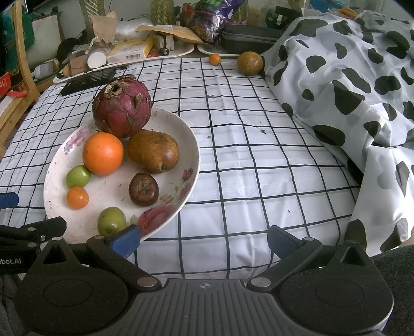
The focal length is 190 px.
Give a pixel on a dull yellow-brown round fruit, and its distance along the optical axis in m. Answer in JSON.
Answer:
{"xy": [250, 63], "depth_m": 0.334}

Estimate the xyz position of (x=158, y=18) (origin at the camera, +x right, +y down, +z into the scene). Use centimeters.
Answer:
(-13.9, -48.0, 41.5)

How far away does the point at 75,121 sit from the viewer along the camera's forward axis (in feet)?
0.954

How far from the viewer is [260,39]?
34.9 cm

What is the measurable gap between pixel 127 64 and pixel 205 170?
0.375 m

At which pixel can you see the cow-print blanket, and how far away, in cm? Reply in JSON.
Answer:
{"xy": [349, 85], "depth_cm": 23.5}

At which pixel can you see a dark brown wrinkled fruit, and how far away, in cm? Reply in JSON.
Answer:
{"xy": [144, 189], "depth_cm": 18.9}

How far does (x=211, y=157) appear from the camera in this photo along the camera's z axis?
240mm

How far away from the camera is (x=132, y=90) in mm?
189

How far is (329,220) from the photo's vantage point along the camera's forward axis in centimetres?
19.5

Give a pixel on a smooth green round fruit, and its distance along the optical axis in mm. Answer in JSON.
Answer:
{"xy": [112, 220], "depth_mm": 160}

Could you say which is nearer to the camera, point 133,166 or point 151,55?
point 133,166

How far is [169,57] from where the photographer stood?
40.5 centimetres

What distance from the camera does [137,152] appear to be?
0.655 feet

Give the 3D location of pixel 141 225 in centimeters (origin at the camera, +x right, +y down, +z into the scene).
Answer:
(-6.4, 4.5, 18.3)

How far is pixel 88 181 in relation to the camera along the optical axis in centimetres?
21.5

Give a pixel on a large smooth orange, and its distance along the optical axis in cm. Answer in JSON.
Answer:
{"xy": [103, 153], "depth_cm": 18.7}

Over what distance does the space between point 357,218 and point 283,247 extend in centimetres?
15.7

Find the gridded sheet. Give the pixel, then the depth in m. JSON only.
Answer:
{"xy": [233, 160], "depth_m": 0.237}

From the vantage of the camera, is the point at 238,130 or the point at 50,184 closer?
the point at 50,184

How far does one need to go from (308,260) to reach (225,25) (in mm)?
547

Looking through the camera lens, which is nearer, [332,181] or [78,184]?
[78,184]

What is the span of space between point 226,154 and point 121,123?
0.435 ft
